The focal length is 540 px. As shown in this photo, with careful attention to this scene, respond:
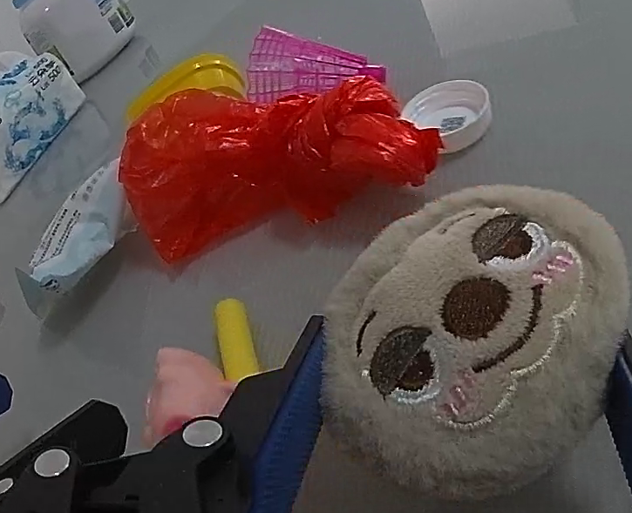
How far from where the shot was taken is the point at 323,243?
0.228 m

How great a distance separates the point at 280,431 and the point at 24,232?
0.426 meters

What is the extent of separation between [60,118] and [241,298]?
17.75 inches

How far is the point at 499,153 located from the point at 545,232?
11.8 cm

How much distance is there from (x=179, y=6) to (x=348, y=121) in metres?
0.601

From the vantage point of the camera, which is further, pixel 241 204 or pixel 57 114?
pixel 57 114

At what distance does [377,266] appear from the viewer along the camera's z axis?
12.1 cm

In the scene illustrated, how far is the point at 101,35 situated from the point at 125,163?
18.91 inches

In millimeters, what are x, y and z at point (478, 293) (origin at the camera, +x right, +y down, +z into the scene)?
(31, 8, 101)

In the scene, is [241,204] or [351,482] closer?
[351,482]

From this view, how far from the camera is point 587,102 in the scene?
205 mm

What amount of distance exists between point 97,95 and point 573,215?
1.977 ft

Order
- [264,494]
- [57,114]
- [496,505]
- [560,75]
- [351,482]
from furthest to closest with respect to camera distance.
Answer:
[57,114]
[560,75]
[351,482]
[496,505]
[264,494]

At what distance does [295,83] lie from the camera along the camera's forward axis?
0.866 feet

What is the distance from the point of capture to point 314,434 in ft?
0.345

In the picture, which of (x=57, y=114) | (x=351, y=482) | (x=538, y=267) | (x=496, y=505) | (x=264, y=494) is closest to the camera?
(x=264, y=494)

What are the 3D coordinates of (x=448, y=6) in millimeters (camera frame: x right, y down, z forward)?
(81, -165, 319)

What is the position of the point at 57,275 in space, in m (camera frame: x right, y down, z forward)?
(-0.136, 0.012, 0.255)

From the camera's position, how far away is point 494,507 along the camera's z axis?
0.130 metres

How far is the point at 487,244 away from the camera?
0.107 m

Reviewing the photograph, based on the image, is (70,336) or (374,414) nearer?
(374,414)

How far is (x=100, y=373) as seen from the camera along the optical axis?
0.824 feet

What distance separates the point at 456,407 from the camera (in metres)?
0.094
